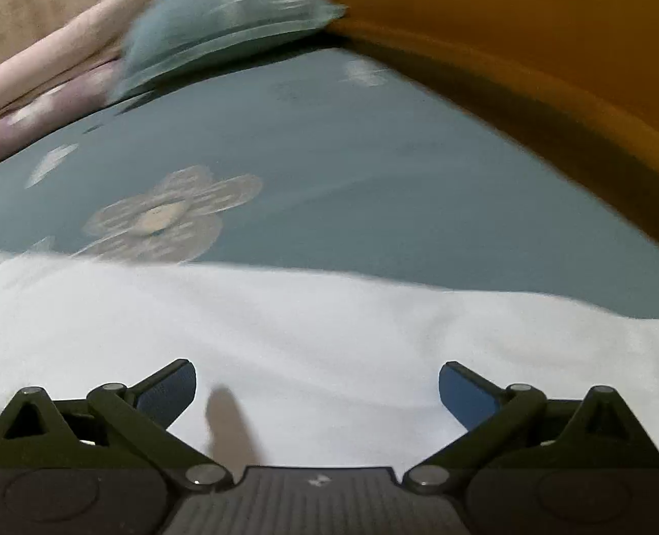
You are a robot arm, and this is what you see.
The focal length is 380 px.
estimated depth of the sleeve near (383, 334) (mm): 149
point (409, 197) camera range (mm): 234
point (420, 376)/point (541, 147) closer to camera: point (420, 376)
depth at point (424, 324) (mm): 149
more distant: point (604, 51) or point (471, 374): point (604, 51)
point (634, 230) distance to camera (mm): 182
